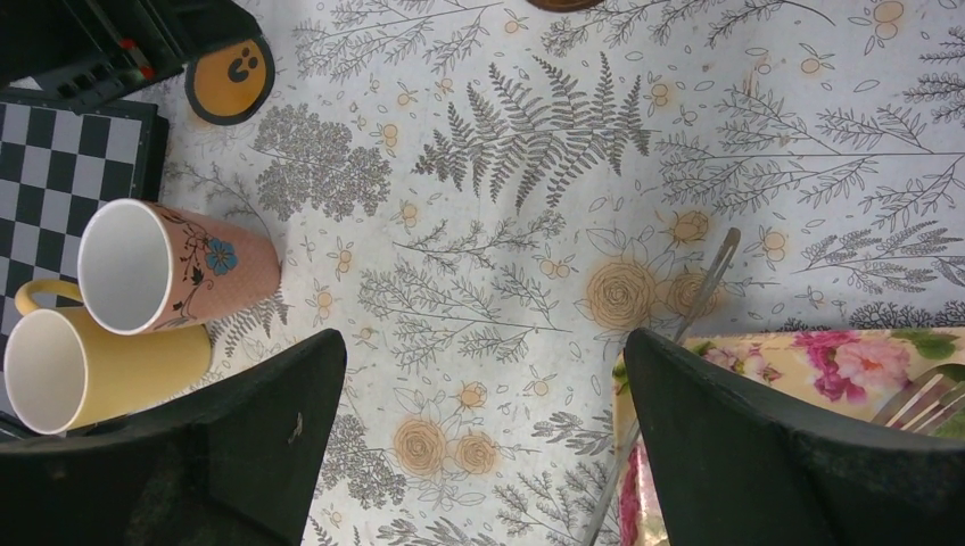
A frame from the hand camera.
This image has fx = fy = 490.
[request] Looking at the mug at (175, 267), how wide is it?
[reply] 0.07 meters
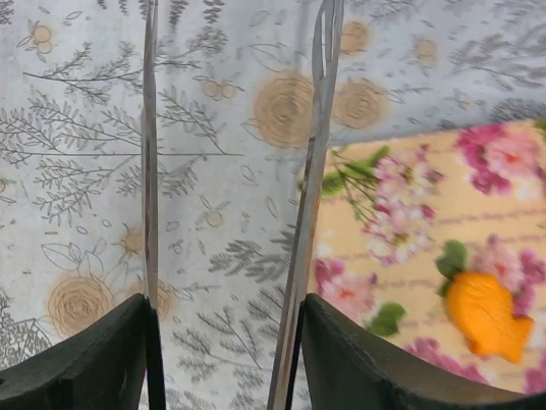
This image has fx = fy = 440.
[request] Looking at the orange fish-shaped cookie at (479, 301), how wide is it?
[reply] 0.03 meters
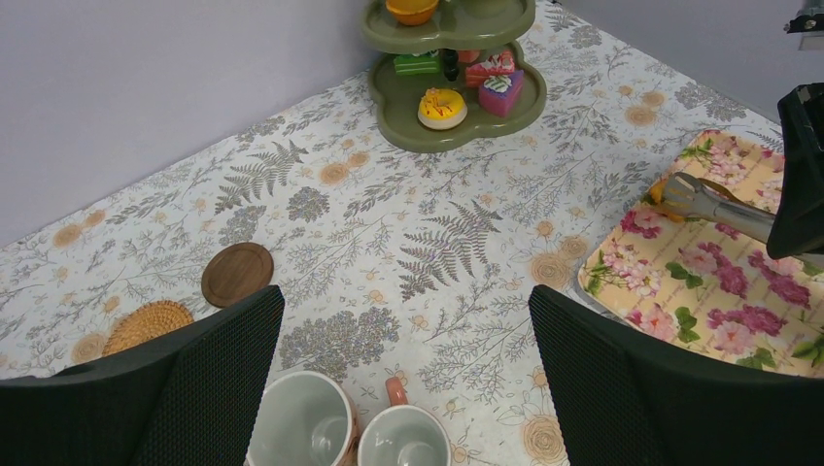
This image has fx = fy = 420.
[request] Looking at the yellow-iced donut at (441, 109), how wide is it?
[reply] 0.07 meters
